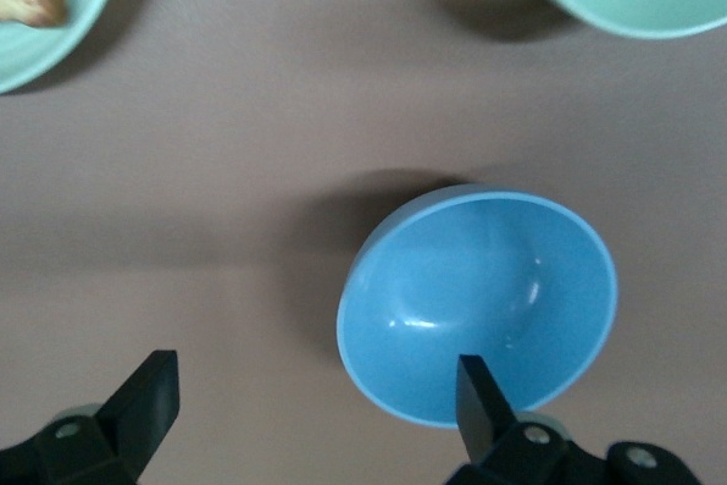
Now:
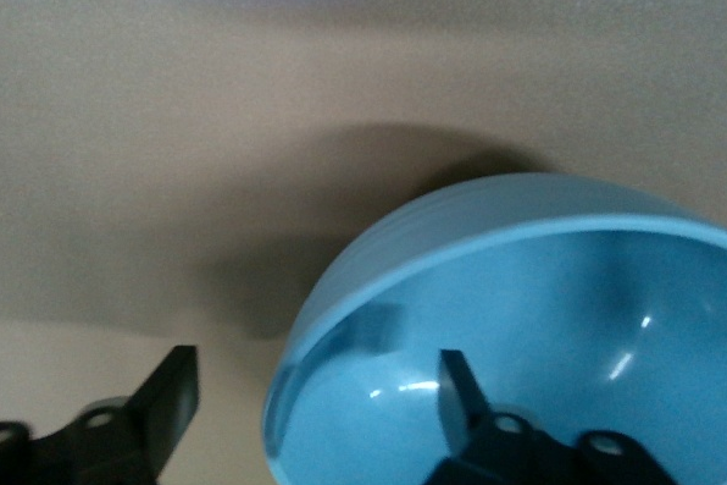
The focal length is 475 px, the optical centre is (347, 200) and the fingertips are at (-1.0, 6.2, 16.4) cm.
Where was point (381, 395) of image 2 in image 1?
[395, 325]
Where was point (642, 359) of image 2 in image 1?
[545, 283]
